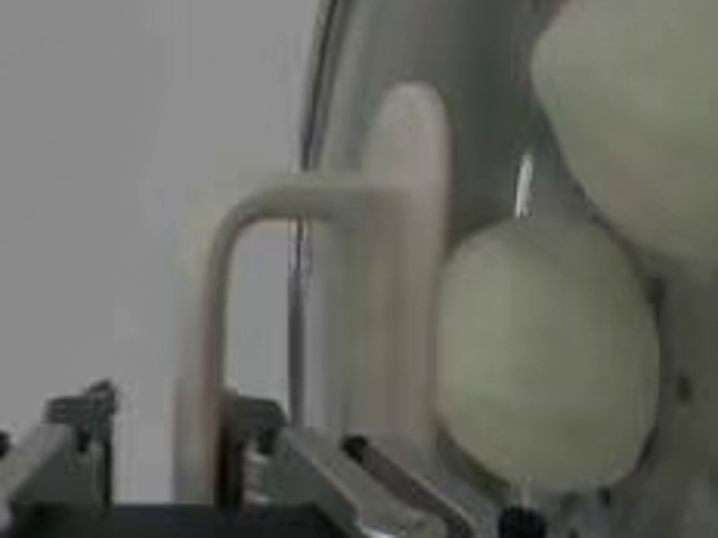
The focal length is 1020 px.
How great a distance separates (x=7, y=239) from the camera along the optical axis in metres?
0.446

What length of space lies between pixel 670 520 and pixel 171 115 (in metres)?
0.272

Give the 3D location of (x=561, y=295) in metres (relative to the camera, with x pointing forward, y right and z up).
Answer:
(0.295, 0.052, -0.006)

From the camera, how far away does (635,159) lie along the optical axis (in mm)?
218

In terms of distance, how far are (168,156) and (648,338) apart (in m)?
0.245

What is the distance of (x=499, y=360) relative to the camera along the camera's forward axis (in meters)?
0.295

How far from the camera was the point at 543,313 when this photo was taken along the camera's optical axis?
0.966 feet

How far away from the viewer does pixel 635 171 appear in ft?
0.723

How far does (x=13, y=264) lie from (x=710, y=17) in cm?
33.1

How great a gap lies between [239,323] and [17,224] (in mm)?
115

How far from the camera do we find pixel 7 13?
437 millimetres

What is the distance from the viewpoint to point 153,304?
0.469 meters

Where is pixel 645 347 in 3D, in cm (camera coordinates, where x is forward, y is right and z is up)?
(29.2, 7.1, -1.9)

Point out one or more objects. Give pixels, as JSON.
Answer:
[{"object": "cream handle", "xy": [199, 329]}]

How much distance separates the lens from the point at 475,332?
11.77 inches
